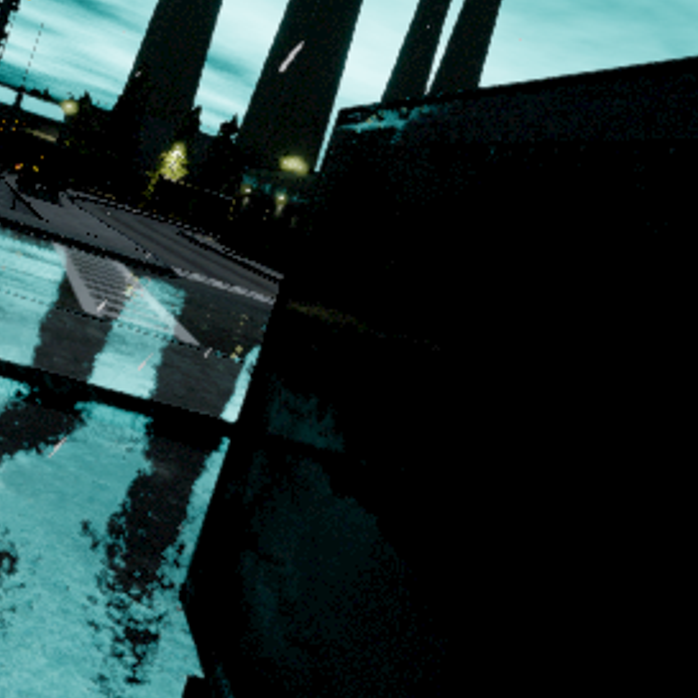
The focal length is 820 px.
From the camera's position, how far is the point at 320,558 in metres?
3.43

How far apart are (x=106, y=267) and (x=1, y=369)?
17722mm

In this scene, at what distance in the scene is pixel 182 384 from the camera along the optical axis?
43.1ft

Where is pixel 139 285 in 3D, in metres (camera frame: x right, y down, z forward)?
(-6.88, -2.07, 25.95)

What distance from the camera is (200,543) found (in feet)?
15.5

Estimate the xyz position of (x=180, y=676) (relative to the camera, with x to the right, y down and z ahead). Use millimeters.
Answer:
(-1281, 2304, 6303)

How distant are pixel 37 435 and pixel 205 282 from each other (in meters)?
26.0

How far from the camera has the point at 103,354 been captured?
13.1m

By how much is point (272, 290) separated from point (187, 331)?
24348 mm

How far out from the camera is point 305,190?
202ft

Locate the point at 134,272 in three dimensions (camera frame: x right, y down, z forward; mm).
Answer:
(-7923, -2786, 29114)

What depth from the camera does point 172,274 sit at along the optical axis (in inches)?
1281

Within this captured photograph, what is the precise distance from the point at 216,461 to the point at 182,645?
4.96m

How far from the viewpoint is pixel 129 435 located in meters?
11.1

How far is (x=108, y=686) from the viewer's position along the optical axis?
5801mm

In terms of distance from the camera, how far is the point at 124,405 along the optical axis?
11332mm
